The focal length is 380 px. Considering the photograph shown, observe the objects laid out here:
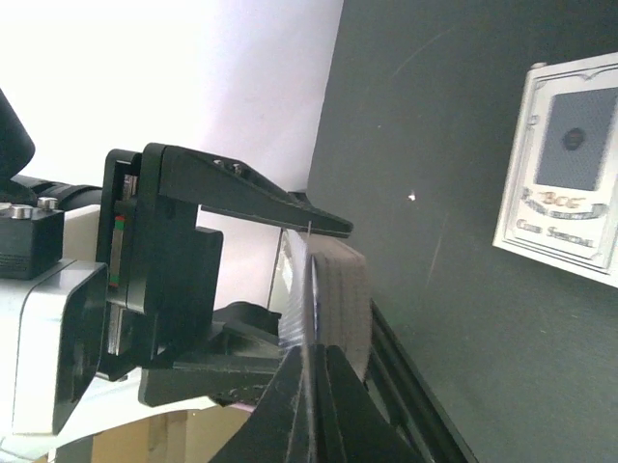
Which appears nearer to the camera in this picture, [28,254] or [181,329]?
[28,254]

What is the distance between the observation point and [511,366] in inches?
8.20

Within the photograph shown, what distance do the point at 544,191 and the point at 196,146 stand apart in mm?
491

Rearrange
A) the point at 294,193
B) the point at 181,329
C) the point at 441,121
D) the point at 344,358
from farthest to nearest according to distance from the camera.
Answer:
the point at 294,193 > the point at 441,121 > the point at 181,329 > the point at 344,358

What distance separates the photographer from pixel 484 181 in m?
0.231

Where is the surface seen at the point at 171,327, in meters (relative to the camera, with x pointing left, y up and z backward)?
(0.060, -0.043, -0.170)

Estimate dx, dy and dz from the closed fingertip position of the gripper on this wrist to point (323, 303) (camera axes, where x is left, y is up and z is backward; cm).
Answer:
(-0.3, 1.0, -2.7)

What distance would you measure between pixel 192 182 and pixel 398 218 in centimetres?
21.1

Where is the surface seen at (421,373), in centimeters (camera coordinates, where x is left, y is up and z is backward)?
(-8.8, -10.7, -28.6)

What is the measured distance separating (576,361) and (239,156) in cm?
50.4

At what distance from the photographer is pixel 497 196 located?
221mm

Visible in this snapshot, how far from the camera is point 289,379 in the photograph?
0.239 ft

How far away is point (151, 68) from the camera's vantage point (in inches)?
19.57

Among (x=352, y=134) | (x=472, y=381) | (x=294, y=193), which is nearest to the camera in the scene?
(x=472, y=381)

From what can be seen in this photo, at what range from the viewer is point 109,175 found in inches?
6.01

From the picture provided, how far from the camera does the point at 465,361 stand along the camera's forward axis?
24.2cm

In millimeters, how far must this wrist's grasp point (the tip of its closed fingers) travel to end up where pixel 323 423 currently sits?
32

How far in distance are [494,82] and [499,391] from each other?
0.182 metres

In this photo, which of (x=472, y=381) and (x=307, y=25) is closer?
(x=472, y=381)

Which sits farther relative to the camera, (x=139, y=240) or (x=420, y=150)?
(x=420, y=150)

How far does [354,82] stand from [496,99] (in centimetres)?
21.4

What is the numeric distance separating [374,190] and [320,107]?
0.849ft

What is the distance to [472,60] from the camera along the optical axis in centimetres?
24.3

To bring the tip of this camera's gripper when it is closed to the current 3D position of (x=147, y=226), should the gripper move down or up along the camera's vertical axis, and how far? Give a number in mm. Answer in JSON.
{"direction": "up", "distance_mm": 36}

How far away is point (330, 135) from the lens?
1.553 feet

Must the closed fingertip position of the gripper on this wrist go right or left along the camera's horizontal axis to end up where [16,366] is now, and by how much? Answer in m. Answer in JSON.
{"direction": "left", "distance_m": 0.078}

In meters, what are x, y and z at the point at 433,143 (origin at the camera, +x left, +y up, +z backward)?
(-0.095, 0.067, -0.280)
